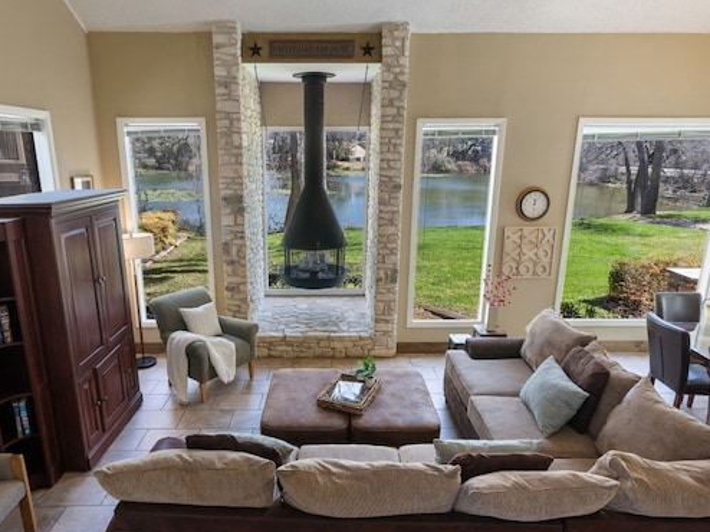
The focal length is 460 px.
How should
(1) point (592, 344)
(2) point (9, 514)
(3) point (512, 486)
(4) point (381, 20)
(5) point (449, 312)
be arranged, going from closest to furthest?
(3) point (512, 486) < (2) point (9, 514) < (1) point (592, 344) < (4) point (381, 20) < (5) point (449, 312)

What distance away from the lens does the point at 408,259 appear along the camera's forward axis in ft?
18.3

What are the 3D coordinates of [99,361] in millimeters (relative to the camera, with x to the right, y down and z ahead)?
(-2036, 763, 3626)

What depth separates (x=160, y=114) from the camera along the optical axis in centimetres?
506

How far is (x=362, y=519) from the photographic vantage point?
82.8 inches

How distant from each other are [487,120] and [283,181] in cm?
295

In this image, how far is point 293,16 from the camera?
4.70 metres

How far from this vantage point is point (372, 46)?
16.3 ft

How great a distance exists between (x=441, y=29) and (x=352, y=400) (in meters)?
3.88

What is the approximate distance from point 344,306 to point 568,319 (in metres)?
2.93

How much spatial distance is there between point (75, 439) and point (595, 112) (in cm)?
591

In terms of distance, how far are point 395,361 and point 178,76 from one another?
13.2 feet

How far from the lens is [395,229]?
5262mm

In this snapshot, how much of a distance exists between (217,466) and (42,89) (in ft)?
12.7

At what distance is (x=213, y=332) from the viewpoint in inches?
191

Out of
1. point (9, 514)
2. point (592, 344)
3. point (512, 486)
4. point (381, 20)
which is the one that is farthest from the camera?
point (381, 20)

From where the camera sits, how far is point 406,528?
6.85 feet

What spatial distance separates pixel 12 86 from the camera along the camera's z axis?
12.2ft

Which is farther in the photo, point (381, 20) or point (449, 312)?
point (449, 312)

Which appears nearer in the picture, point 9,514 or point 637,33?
point 9,514

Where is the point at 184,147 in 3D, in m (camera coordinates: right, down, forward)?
(-1.98, -1.37, 5.34)

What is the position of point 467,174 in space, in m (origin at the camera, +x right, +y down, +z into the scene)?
(1.32, -1.07, 5.53)

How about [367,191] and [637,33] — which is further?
[367,191]
